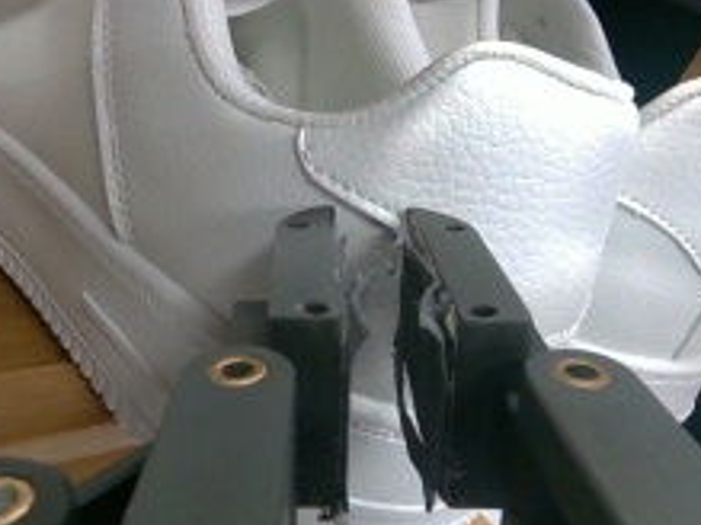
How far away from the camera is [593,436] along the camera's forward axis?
6.5 cm

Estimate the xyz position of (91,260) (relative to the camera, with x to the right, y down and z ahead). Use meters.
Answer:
(-0.057, 0.000, 0.151)

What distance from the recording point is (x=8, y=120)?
6.58 inches

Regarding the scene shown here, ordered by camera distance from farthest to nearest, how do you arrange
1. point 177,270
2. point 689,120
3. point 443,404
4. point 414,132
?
point 689,120 → point 177,270 → point 414,132 → point 443,404

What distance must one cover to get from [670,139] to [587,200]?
0.163 ft

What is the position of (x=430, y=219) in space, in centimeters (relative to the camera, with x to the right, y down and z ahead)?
(1.2, -0.6, 10.5)

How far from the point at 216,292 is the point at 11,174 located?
7.1 centimetres

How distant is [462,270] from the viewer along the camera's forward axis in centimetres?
9.0

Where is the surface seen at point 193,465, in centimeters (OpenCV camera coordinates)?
(-1.4, 1.8, 6.0)

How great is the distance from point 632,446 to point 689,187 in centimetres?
11.7

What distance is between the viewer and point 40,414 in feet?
0.47

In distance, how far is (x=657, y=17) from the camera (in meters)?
1.23

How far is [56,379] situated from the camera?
0.15 meters

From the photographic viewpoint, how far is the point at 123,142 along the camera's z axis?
0.15 metres

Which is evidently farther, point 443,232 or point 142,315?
point 142,315

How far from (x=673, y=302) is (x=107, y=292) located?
0.13 metres

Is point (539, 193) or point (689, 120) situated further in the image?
point (689, 120)

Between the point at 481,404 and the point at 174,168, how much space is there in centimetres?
8.5

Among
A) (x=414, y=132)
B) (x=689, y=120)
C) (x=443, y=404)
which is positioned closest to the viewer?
(x=443, y=404)

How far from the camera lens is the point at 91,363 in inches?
6.06

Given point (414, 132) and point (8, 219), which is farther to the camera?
point (8, 219)

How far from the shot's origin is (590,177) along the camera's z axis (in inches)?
4.83
